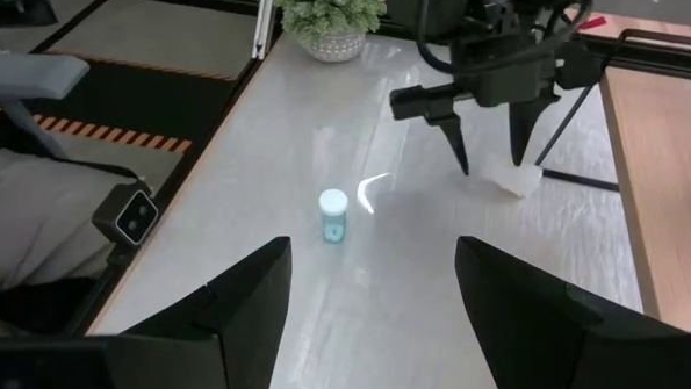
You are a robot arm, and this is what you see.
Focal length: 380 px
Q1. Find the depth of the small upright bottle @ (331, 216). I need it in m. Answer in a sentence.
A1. From where the picture was taken, the small upright bottle @ (331, 216) is about 0.352 m away.

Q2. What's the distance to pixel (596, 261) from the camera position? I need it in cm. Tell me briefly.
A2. The depth of pixel (596, 261) is 37.8 cm.

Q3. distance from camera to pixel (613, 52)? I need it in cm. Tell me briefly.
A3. Pixel (613, 52) is at a depth of 57.9 cm.

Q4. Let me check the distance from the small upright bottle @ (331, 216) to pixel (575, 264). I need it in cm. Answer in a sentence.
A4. In the real scene, the small upright bottle @ (331, 216) and pixel (575, 264) are separated by 25.1 cm, point to point.

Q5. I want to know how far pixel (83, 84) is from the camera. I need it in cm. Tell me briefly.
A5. The distance from the camera to pixel (83, 84) is 184.9 cm.

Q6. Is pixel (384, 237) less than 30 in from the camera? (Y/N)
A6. Y

